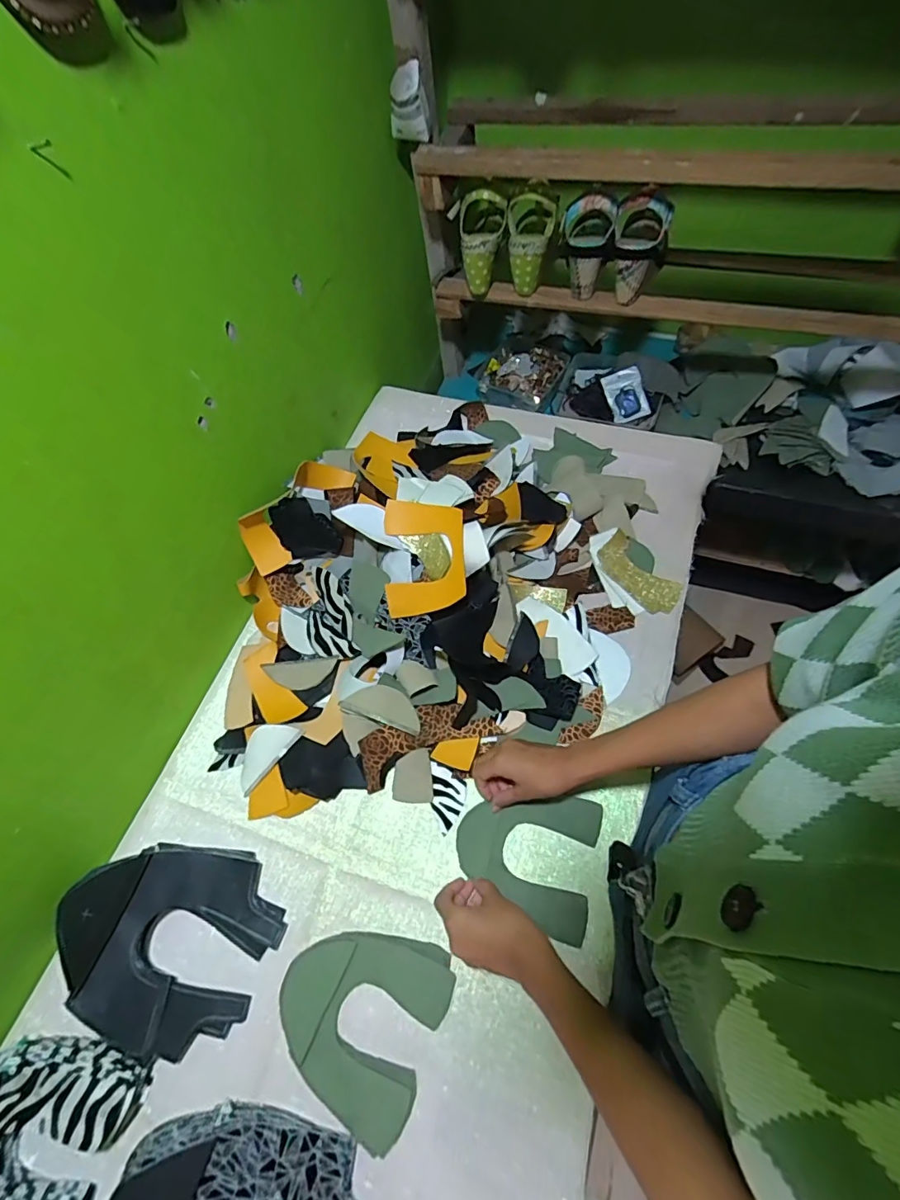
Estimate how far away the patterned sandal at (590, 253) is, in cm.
80.8
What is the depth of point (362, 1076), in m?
0.52
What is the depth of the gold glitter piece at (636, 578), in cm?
73.2
